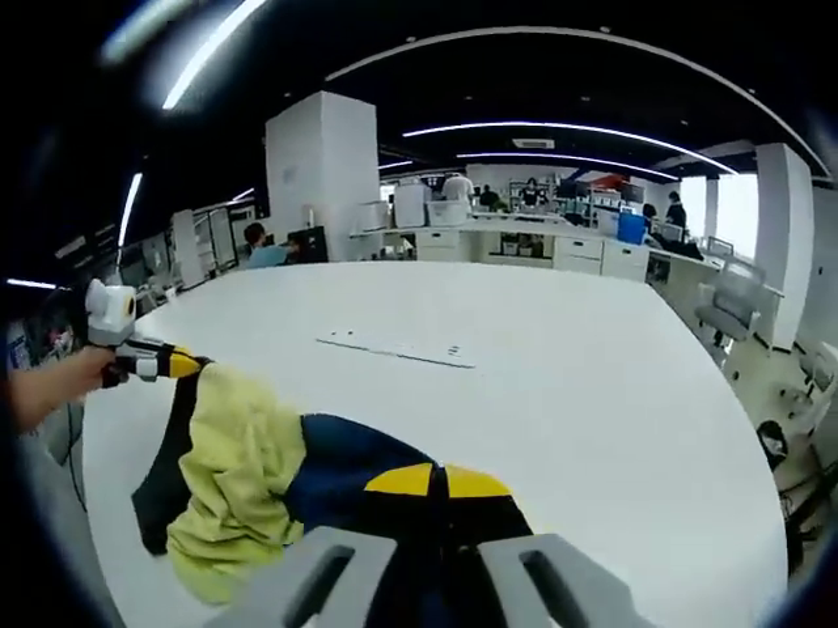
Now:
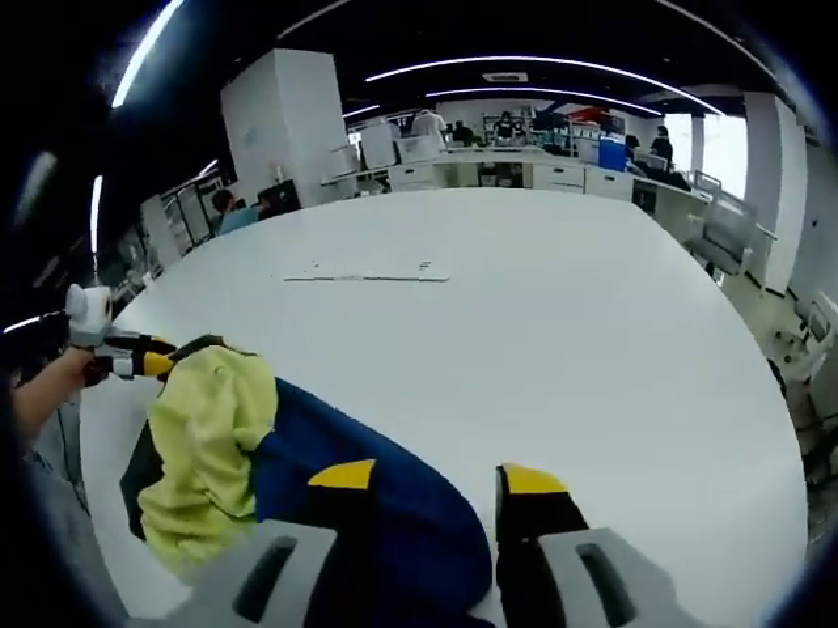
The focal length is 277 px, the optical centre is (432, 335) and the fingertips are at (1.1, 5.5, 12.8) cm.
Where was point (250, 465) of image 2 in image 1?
[281, 502]
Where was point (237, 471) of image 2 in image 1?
[269, 505]
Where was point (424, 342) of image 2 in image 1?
[451, 427]
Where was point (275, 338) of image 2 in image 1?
[309, 398]
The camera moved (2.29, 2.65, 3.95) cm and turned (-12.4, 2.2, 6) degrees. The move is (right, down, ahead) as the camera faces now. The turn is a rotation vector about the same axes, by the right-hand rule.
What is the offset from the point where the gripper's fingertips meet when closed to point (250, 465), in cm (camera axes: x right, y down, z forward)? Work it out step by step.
Same point in image 1: (281, 502)
Lens distortion: too large to triangulate
Depth by eye ≈ 14.4 cm
Right of the camera ≈ -12.4 cm
Down from the camera ≈ 8.9 cm
Offset = (right, down, depth) − fingertips = (-12.4, 8.9, 14.4) − (1.1, 5.5, 12.8) = (-13.5, 3.4, 1.6) cm
Between the fingers? no
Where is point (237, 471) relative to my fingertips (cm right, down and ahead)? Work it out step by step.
Same point in image 1: (269, 505)
Lens distortion: too large to triangulate
Depth by eye ≈ 13.4 cm
Right of the camera ≈ -13.0 cm
Down from the camera ≈ 9.1 cm
Offset = (right, down, depth) − fingertips = (-13.0, 9.1, 13.4) − (1.1, 5.5, 12.8) = (-14.1, 3.6, 0.6) cm
Between the fingers? no
